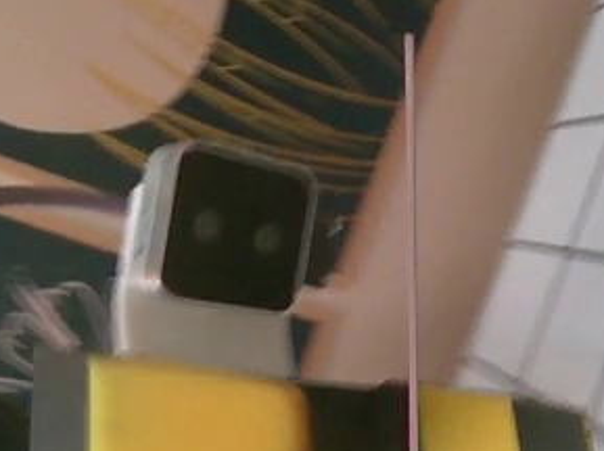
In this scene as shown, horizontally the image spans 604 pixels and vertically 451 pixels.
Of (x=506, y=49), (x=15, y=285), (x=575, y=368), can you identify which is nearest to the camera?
(x=575, y=368)

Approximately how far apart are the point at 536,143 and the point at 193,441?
59.8 cm

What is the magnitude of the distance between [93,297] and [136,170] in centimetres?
10.6

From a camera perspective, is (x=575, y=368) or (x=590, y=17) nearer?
(x=575, y=368)

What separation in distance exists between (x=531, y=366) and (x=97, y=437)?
46.3 centimetres

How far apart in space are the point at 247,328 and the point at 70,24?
1.821 feet

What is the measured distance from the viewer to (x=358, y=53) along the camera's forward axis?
2.293 feet

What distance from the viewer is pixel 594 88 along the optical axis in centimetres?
61.0

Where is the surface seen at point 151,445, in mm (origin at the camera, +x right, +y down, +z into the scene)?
(-23, 35, 130)

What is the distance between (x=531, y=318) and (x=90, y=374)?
482mm

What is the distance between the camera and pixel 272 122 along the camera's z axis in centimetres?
69.1

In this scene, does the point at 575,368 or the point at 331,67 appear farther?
the point at 331,67

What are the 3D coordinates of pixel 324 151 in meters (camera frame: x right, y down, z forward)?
(0.021, -0.060, 0.697)

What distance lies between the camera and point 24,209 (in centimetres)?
66.5

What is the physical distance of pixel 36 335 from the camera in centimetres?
66.4

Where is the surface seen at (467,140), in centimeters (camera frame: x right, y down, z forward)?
(14.2, -7.2, 70.7)

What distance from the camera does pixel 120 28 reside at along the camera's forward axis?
2.210 ft

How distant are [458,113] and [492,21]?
83 mm

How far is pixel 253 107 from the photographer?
0.689 metres

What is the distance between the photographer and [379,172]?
702 mm

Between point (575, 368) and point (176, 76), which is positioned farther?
point (176, 76)

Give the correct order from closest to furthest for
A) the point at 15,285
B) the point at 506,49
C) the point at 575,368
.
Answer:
the point at 575,368 → the point at 15,285 → the point at 506,49

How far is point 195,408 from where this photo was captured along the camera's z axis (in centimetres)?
13.2
